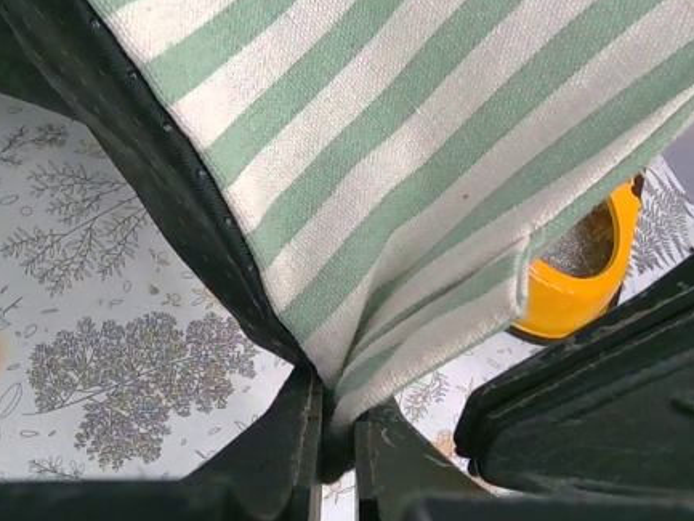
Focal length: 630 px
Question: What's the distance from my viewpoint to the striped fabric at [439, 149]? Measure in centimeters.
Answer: 13.3 cm

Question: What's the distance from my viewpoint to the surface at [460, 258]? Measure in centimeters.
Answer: 12.3 cm

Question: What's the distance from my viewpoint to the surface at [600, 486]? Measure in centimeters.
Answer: 10.8 cm

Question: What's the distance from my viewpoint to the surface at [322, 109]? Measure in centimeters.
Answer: 13.0 cm

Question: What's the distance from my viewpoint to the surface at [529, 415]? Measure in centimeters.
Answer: 10.4 cm

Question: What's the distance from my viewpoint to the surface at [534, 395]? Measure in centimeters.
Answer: 10.7 cm

